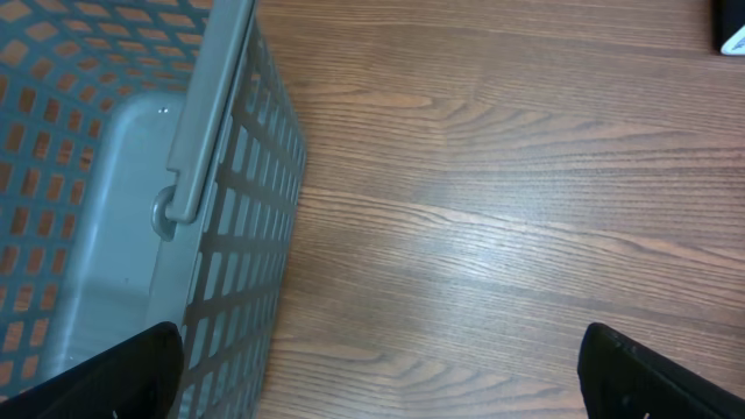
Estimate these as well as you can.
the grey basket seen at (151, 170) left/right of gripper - Left
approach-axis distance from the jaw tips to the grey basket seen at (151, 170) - 0.344 m
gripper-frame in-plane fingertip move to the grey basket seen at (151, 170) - 0.261 m to the left / 0.079 m down
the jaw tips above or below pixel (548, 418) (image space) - Above
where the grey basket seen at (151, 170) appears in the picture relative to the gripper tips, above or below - Above
